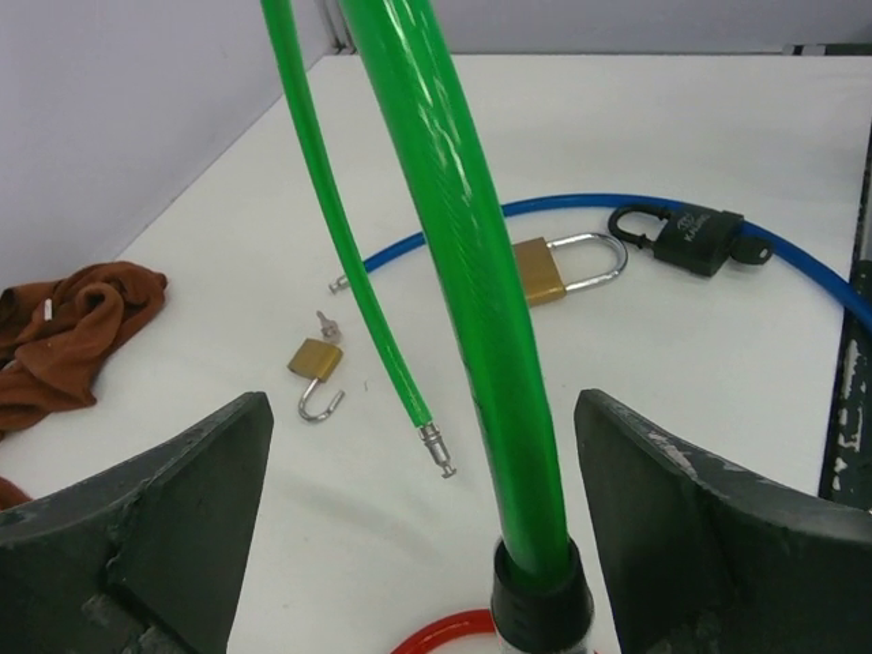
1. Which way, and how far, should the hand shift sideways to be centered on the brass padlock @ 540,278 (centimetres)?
From here, 9.1 centimetres to the right.
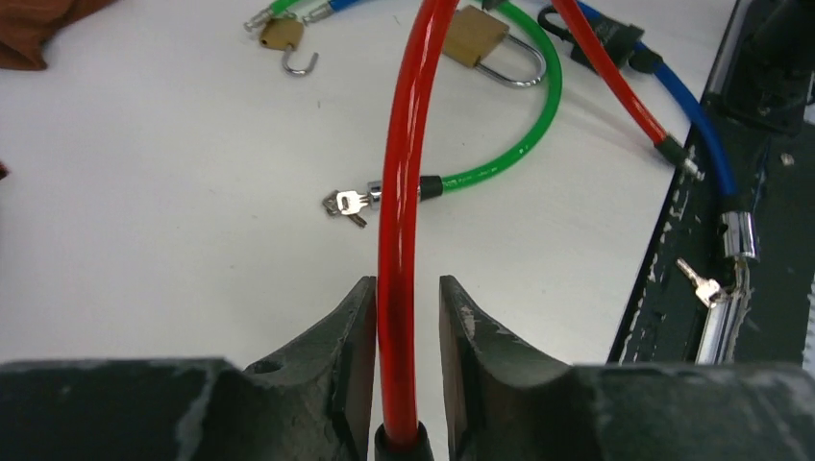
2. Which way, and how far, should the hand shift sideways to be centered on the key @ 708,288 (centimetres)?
From here, 22.5 centimetres to the right.
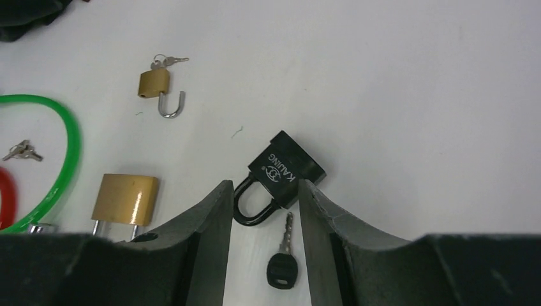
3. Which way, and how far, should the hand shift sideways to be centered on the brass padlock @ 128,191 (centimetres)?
From here, 14.3 centimetres to the left.
